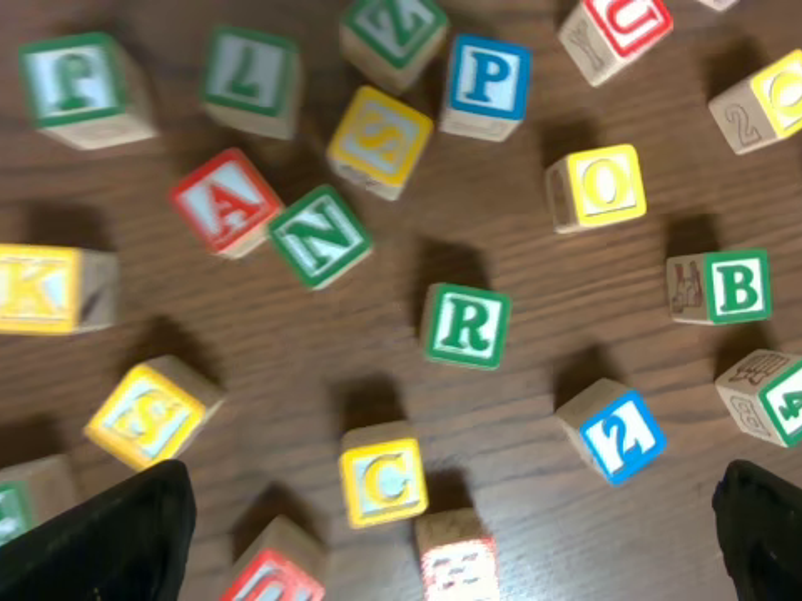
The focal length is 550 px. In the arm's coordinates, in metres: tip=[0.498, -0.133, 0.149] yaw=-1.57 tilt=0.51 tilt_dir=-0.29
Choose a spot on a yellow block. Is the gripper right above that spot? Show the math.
Yellow block: pixel (381, 468)
Where the gripper would land: (394, 389)
Error right in the picture: about -0.006 m
Error up in the picture: about -0.026 m
Picture right, in the arm's axes = (cos(yaw), sin(yaw)) = (cos(-1.57), sin(-1.57)) = (0.001, -1.000)
Picture up, in the arm's axes = (-sin(yaw), cos(yaw)) = (1.000, 0.001)
Move = error right * picture right + error up * picture up = -0.006 * (0.001, -1.000) + (-0.026) * (1.000, 0.001) = (-0.026, 0.006) m
Goal = tip + move = (0.498, -0.133) + (-0.026, 0.006) = (0.472, -0.127) m
Distance to move = sqrt((-0.026)^2 + 0.006^2) = 0.027 m
Lined up (within 0.02 m)? 0.027 >= 0.02, so no
